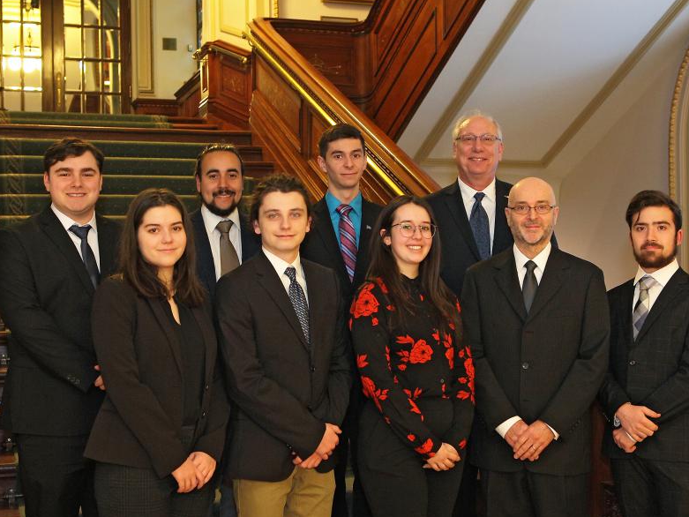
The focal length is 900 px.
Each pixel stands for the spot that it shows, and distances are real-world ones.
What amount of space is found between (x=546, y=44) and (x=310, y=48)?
2.23m

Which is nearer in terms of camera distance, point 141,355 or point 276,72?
point 141,355

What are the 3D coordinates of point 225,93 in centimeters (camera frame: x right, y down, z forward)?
(-98, -136, 749)

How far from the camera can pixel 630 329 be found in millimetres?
2948

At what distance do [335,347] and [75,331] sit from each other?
2.62 ft

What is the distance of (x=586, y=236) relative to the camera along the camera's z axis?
21.7 ft

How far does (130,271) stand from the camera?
252cm

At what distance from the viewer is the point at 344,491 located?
310 cm

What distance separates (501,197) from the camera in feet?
11.2

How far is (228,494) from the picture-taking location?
10.1 feet

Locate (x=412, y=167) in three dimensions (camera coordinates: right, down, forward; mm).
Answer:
(290, -389, 3842)

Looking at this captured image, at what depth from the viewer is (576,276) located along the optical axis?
2.91 meters

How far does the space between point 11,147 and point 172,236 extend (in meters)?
3.41

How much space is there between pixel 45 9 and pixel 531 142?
6.77 metres

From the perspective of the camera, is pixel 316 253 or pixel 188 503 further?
pixel 316 253

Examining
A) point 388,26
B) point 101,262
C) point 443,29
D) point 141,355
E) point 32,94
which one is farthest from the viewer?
point 32,94

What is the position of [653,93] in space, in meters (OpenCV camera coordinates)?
(2.06, -1.10, 5.97)

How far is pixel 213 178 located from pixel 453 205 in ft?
2.97

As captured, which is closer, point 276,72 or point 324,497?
point 324,497

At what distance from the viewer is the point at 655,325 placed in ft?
9.44

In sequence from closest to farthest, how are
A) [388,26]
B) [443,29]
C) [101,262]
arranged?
[101,262]
[443,29]
[388,26]

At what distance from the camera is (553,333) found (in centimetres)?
286

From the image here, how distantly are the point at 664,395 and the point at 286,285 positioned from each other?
1.22 m
